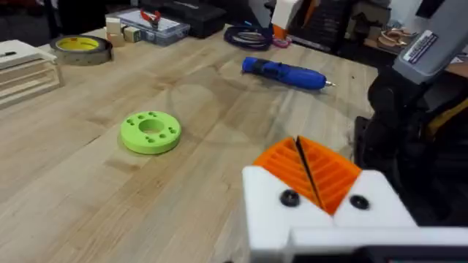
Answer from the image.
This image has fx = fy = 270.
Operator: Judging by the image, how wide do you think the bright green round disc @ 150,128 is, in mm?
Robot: 85 mm.
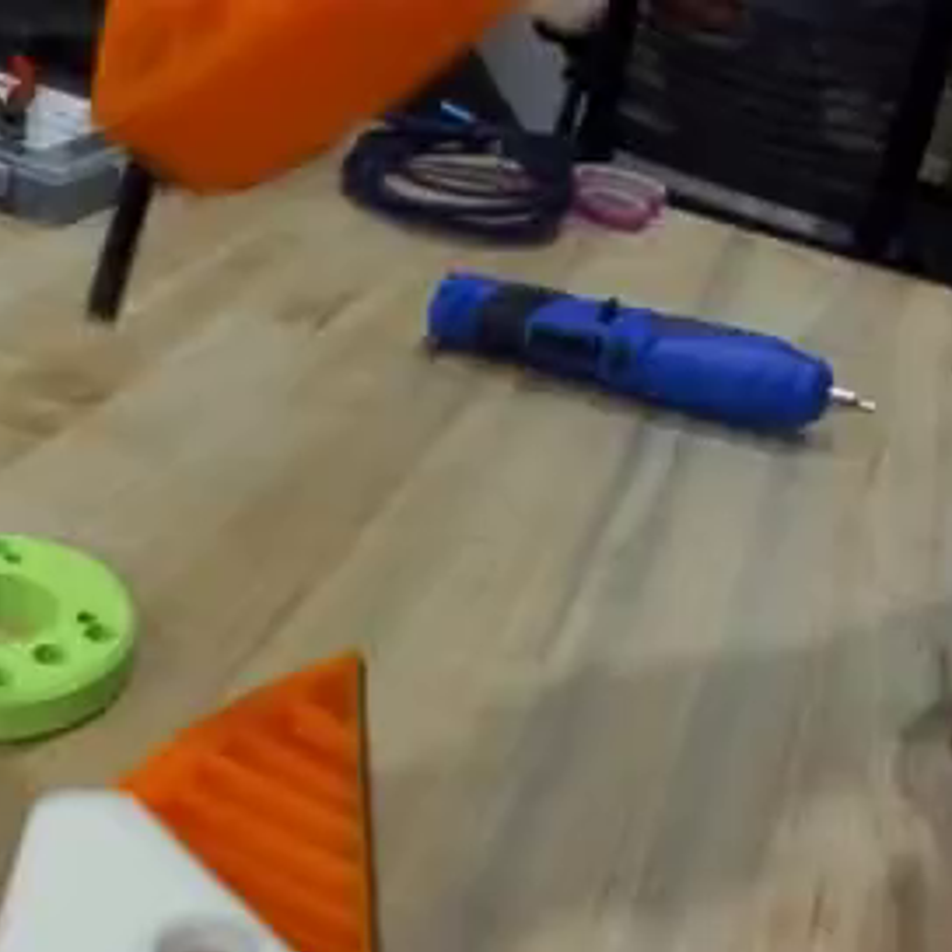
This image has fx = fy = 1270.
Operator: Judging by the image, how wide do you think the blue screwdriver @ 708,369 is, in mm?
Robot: 41 mm.
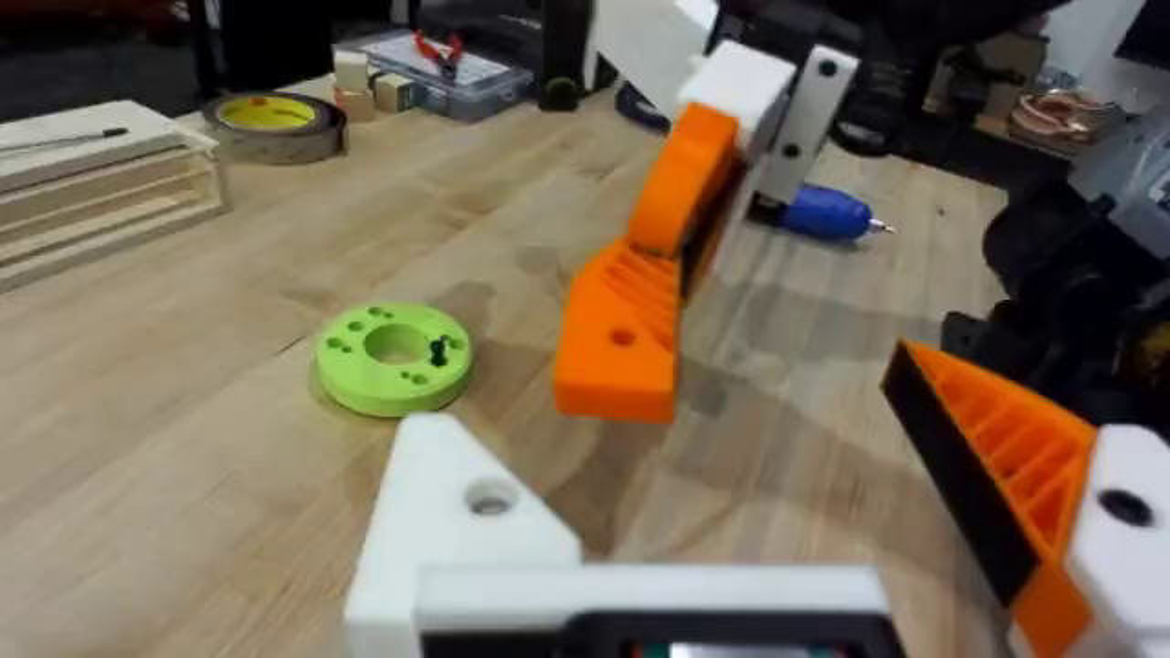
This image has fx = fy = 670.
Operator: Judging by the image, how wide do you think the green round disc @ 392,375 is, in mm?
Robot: 85 mm.
